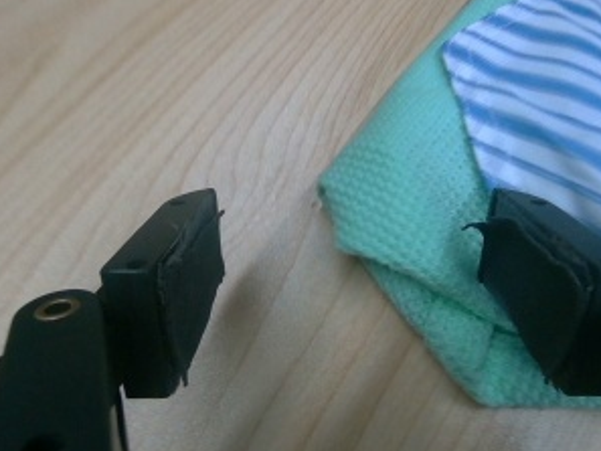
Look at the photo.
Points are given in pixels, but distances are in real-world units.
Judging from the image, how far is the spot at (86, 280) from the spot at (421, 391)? 3.5 inches
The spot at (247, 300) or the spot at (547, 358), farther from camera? the spot at (247, 300)
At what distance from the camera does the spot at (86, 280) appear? 4.6 inches
